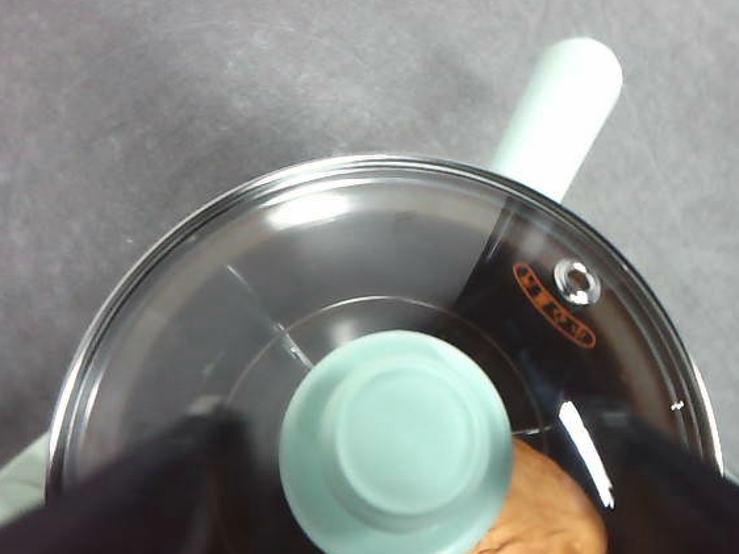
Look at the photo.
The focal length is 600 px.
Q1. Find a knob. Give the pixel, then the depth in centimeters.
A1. [396, 450], 10 cm

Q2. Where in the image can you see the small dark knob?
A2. can't see any small dark knob

